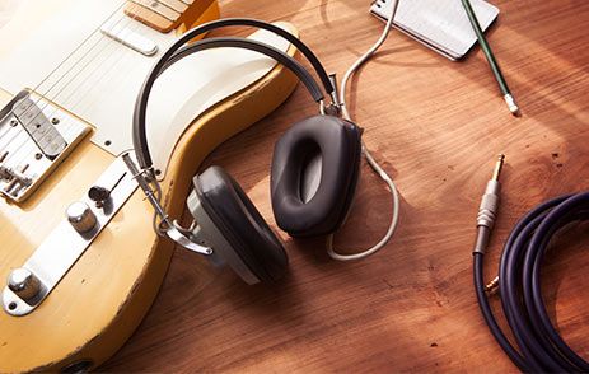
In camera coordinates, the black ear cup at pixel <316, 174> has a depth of 79.4 cm.
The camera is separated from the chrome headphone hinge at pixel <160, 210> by 75.4 cm.
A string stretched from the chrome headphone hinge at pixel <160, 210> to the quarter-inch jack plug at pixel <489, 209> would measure 26.8 cm.
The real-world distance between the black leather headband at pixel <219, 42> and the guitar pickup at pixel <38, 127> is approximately 17.5 cm.
